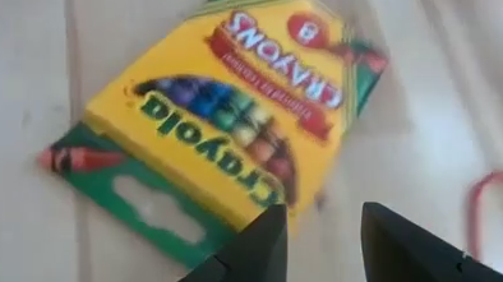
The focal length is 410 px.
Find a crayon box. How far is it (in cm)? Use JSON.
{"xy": [218, 121], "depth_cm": 13.3}
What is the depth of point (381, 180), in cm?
16.1
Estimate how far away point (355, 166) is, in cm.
15.9
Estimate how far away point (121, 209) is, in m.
0.120
